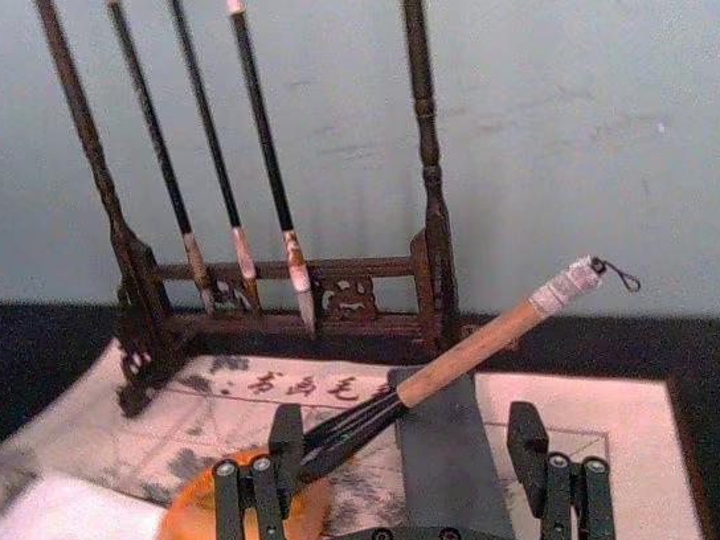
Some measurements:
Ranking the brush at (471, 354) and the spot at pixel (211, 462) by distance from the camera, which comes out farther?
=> spot at pixel (211, 462)
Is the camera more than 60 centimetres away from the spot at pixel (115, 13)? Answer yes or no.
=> No
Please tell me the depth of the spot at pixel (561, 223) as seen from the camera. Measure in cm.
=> 42
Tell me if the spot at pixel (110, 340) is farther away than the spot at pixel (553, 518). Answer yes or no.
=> Yes
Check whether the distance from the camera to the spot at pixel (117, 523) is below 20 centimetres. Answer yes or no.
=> No
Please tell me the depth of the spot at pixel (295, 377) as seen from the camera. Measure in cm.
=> 43
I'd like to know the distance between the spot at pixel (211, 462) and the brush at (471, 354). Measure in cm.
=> 21
